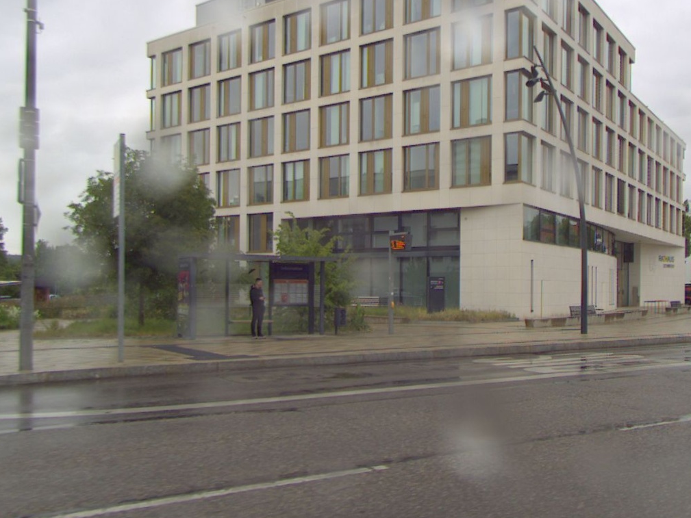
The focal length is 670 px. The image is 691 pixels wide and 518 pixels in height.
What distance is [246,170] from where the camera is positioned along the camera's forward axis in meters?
48.8

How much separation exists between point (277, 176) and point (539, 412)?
133 feet

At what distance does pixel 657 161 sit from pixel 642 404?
6297cm

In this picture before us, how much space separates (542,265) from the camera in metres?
39.4

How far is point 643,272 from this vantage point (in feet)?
224

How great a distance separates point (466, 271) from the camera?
127 feet

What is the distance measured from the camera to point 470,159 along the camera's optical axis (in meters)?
38.6

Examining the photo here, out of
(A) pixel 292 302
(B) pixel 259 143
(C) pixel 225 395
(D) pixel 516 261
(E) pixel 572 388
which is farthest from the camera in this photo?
(B) pixel 259 143

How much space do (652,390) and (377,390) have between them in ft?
12.2

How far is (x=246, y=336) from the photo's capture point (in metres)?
20.2

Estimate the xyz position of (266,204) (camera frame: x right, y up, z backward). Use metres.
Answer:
(-5.52, 3.66, -47.24)

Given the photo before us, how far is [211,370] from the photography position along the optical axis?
37.5 feet

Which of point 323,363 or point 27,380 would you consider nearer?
point 27,380

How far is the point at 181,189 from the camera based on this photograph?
21004 mm

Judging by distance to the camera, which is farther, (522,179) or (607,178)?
(607,178)

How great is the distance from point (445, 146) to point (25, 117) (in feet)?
101

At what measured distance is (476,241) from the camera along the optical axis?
125 feet

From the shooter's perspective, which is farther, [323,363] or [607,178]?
[607,178]

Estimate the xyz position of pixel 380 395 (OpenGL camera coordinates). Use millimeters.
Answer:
(448, -1677, -8534)

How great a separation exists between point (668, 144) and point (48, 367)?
71.8 m

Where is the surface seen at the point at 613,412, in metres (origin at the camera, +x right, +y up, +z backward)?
(3.02, -1.66, -7.52)

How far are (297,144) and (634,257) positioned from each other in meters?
39.3

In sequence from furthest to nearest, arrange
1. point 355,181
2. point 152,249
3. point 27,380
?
1. point 355,181
2. point 152,249
3. point 27,380
